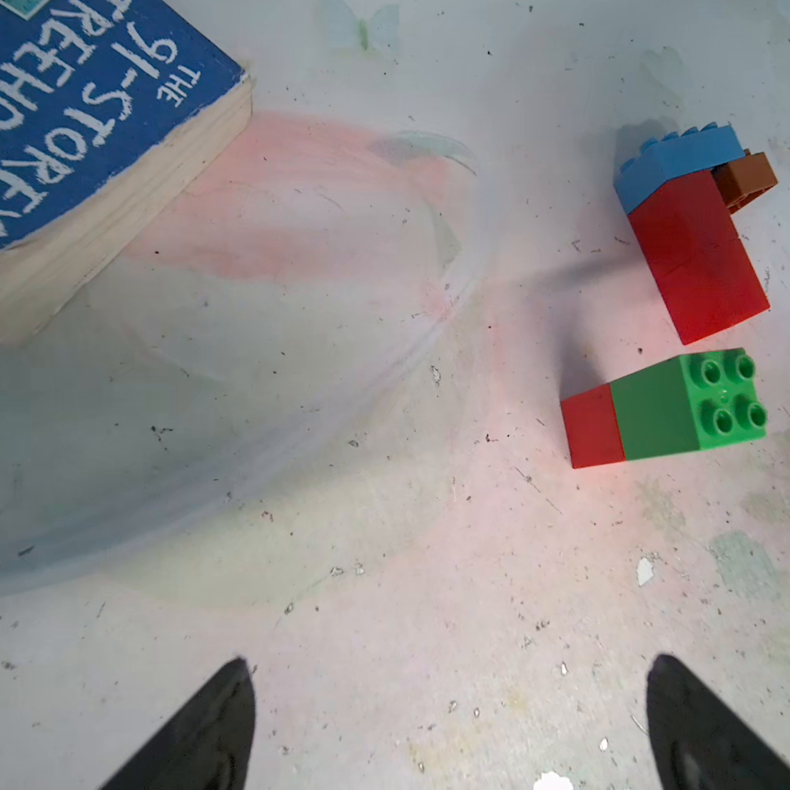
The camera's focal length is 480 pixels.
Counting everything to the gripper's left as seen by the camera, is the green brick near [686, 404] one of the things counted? no
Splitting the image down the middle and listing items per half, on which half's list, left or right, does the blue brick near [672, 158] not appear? left
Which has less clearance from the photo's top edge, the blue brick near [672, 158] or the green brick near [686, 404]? the blue brick
